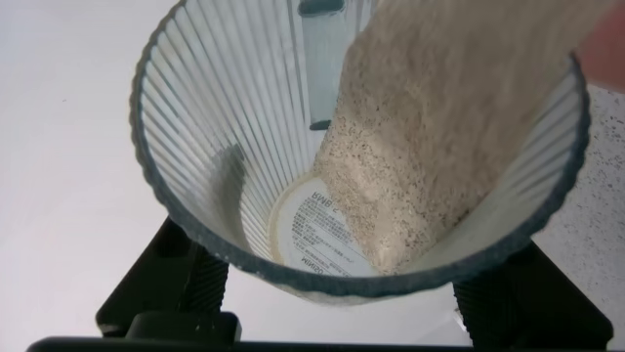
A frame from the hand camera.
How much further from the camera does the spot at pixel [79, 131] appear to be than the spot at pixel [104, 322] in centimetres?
33.6 centimeters
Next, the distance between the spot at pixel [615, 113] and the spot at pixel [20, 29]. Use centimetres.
53.5 centimeters
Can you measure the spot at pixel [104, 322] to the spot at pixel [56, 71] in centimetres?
41.9 centimeters
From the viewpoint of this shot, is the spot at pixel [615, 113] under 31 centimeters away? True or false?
true
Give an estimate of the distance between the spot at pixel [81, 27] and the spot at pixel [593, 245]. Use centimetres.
56.2 centimeters
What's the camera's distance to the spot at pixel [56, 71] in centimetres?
36.5 centimeters
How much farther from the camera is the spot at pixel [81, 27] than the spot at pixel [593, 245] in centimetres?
6.4 centimeters
